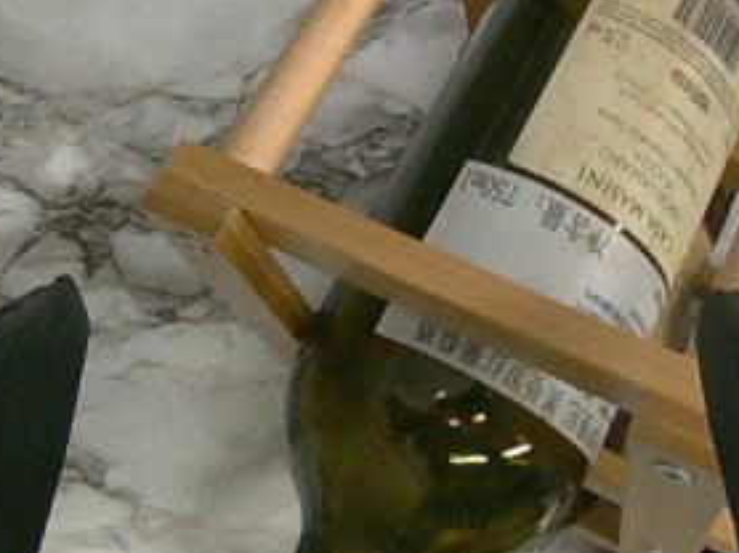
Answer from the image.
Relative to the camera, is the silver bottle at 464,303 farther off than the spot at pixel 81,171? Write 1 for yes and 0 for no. no silver bottle visible
